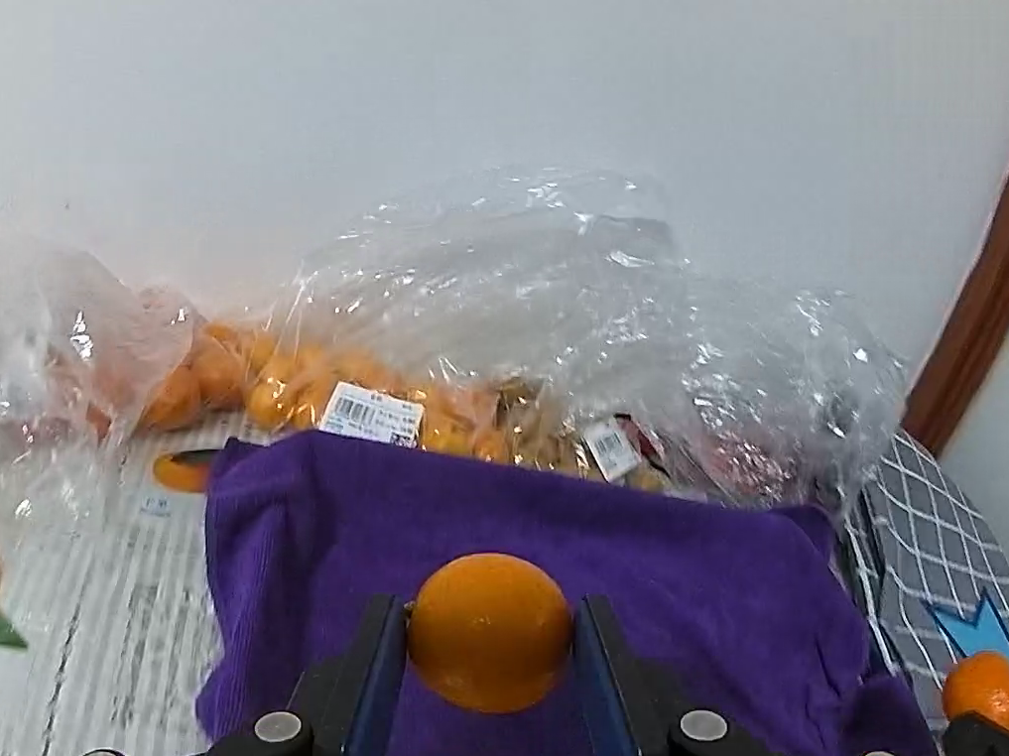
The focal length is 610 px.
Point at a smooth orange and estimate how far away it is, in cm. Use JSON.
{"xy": [491, 631], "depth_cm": 11.2}
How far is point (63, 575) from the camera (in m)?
0.220
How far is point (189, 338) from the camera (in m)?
0.326
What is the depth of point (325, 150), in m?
0.362
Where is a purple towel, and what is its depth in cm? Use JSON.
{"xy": [598, 571], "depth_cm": 33.3}
